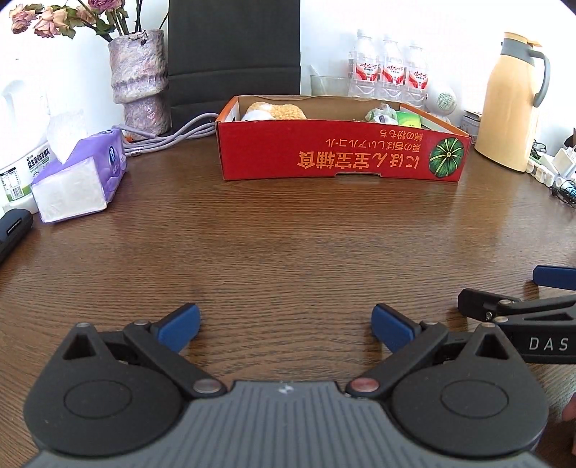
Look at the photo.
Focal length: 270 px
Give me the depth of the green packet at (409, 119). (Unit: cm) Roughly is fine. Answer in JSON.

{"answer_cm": 39}

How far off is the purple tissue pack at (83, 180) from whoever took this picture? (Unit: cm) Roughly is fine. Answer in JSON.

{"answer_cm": 22}

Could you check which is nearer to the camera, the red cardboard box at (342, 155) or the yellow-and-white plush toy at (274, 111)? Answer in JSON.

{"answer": "red cardboard box"}

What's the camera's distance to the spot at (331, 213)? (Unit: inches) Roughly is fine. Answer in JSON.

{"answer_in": 10}

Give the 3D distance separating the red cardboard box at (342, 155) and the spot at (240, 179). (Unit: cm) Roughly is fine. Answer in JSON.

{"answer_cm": 12}

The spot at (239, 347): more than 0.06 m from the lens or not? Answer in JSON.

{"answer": true}

